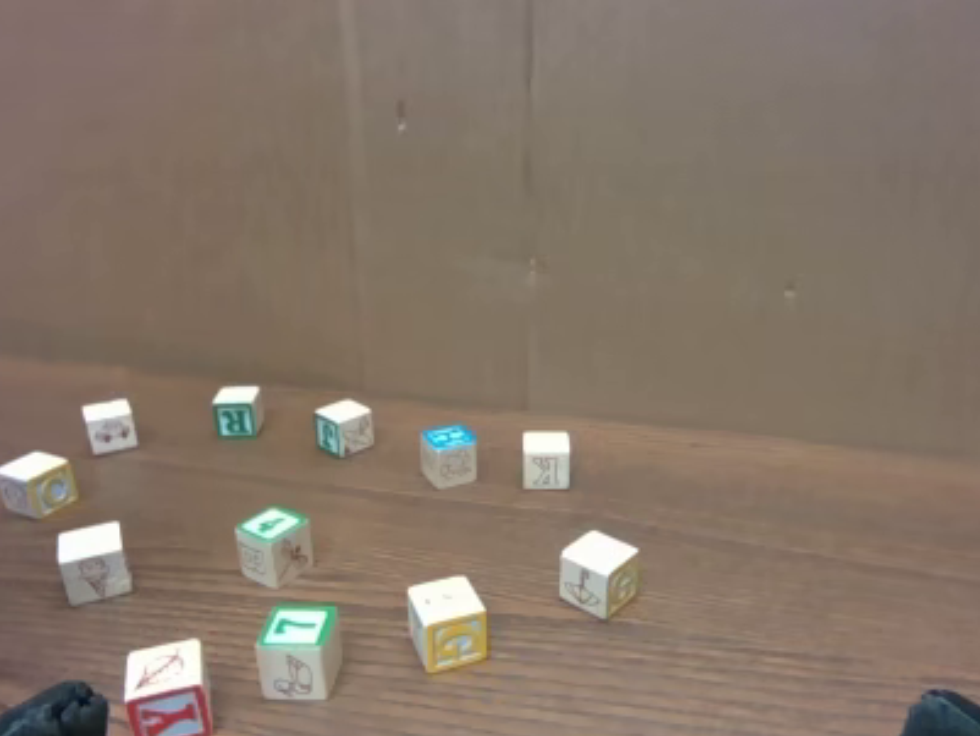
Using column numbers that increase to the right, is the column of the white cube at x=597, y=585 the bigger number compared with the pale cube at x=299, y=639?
yes
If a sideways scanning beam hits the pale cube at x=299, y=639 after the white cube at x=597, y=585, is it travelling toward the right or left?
left
